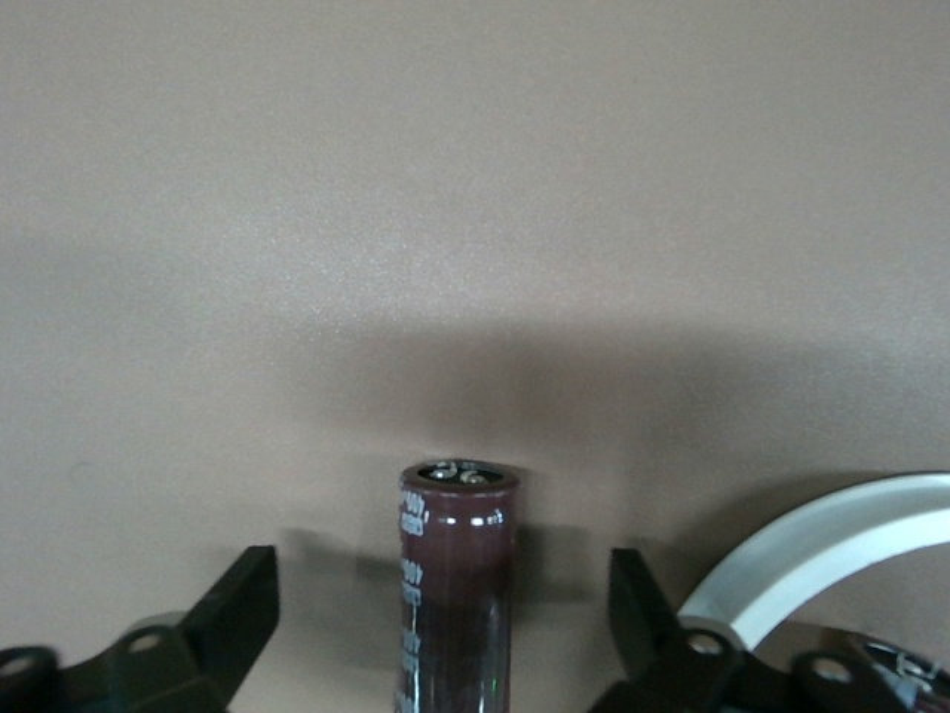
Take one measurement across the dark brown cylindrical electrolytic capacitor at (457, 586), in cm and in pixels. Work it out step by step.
Real size ≈ 2.7 cm
Endpoints: (402, 585), (512, 587)
Size in pixels = sqrt((512 - 402)^2 + (587 - 585)^2) = 110 px
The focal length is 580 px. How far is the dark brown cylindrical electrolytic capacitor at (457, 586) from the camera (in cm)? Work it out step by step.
Depth = focal length * real size / size in pixels = 580 * 2.7 / 110 = 14.2 cm
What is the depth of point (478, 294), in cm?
15.6
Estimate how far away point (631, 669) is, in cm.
12.9
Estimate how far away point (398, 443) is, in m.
0.160
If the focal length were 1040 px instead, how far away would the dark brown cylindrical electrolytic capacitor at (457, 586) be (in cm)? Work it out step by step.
Depth = focal length * real size / size in pixels = 1040 * 2.7 / 110 = 25.5 cm
